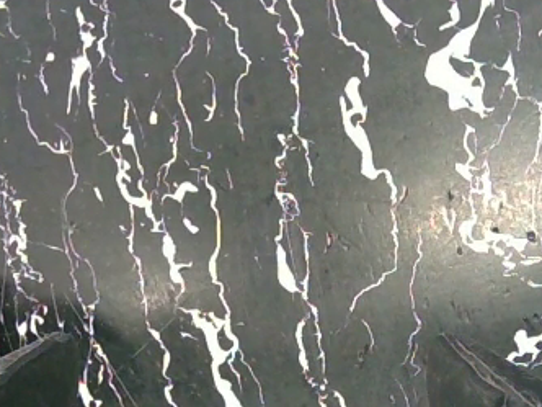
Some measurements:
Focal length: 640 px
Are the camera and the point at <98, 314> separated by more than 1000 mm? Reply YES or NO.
NO
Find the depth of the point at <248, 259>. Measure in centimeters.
Around 35.4 cm
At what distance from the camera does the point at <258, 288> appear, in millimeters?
Around 350 mm
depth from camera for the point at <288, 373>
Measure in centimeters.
Around 34.0 cm
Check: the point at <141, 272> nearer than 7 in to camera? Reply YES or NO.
NO
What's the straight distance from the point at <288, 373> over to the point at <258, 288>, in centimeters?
Around 4.9 cm
